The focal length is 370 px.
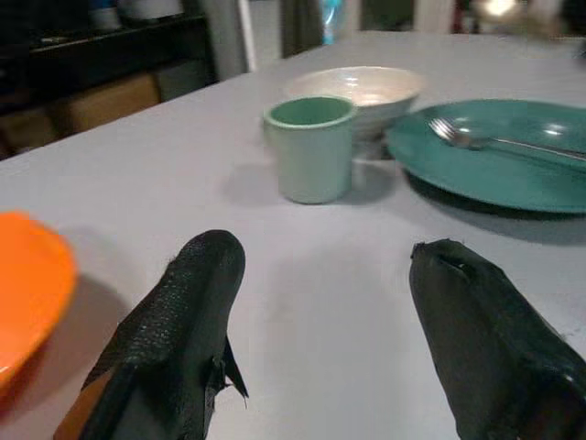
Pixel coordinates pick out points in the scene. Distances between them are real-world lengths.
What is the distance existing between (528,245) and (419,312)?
0.226 meters

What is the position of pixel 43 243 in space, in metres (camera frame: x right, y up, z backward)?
(-0.162, -0.012, -0.240)

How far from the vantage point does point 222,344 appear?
0.280 feet

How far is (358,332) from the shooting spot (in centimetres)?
23.1

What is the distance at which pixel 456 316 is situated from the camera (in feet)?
0.255

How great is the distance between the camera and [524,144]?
37.6 cm

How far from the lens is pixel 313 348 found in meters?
0.225

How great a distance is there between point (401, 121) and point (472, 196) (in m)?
0.148

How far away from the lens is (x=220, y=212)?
1.165ft

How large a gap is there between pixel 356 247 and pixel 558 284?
13.7 cm

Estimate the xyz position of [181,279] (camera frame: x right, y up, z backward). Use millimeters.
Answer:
(-22, -11, -74)

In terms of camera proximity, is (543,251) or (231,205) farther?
(231,205)

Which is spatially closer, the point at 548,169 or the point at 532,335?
the point at 532,335

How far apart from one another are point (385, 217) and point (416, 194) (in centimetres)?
4.7

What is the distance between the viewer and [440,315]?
85mm

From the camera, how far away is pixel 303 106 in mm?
364

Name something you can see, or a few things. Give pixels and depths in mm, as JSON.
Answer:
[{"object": "green cup", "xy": [311, 147], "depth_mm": 311}]

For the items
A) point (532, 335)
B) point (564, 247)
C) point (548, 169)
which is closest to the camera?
point (532, 335)
